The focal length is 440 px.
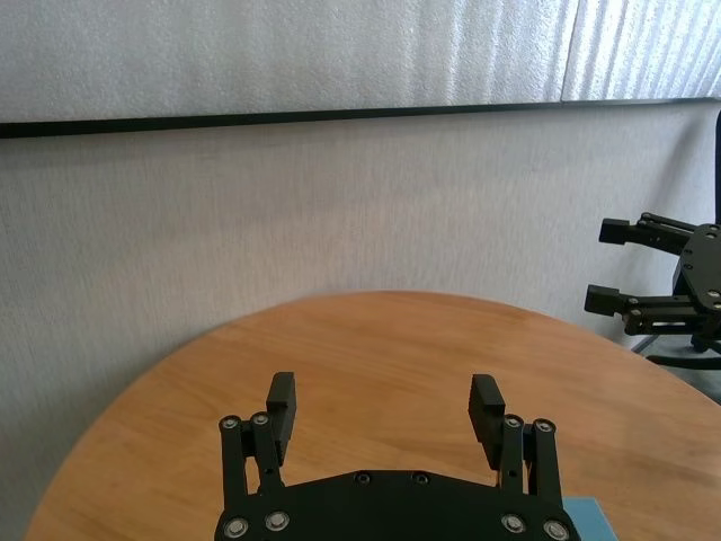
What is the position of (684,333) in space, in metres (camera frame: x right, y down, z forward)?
(0.199, 0.035, 0.265)

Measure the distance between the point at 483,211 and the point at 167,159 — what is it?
1.888 feet

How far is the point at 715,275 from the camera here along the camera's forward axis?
26.7 centimetres

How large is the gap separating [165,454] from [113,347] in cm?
17.3

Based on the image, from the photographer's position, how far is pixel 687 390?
443mm

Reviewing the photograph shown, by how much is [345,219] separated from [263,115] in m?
0.199

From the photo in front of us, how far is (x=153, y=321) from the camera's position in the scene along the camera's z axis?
0.499 meters

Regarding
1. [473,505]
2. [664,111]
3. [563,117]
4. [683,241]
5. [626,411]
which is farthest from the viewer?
[664,111]

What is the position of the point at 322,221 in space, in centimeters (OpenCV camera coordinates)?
(-4.4, -7.3, 60.2)

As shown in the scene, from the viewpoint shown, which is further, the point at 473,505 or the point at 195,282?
the point at 195,282

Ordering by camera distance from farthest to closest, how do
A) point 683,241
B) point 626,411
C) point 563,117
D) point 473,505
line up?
point 563,117 → point 626,411 → point 683,241 → point 473,505

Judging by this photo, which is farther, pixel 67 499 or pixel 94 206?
pixel 94 206

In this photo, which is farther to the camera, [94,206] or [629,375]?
[629,375]

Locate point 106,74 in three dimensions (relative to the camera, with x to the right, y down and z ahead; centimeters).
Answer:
(-21.1, -17.0, 37.1)

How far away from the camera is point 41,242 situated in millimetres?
404

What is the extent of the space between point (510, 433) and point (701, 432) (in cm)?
37.3

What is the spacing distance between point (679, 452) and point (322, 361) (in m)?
0.335

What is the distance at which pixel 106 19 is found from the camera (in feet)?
1.181

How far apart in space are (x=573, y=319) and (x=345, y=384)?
108.0cm

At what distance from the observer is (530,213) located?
3.084 ft

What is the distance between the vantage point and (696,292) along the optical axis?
10.23 inches

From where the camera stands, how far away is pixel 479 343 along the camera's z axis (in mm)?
521

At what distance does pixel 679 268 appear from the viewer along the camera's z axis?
0.917 feet
